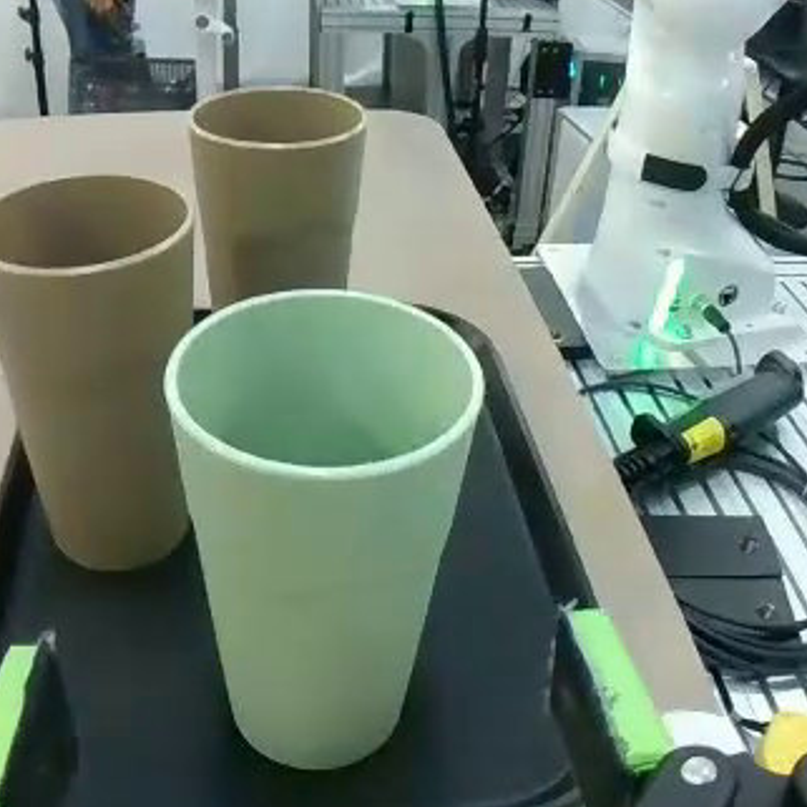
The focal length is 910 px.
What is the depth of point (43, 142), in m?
0.829
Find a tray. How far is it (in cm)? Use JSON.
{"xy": [473, 760], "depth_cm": 31.5}
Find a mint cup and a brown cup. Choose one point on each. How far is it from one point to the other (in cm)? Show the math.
Mint cup: pixel (323, 408), depth ≈ 30.0 cm
Brown cup: pixel (89, 340), depth ≈ 31.2 cm
Gap across the image ≈ 8.5 cm
Depth gap = 31.2 - 30.0 = 1.2 cm
Total distance = √(gap across the image² + depth gap²) = √(8.5² + 1.2²) = 8.6 cm
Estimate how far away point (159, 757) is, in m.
0.313
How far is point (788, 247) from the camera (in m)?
0.866
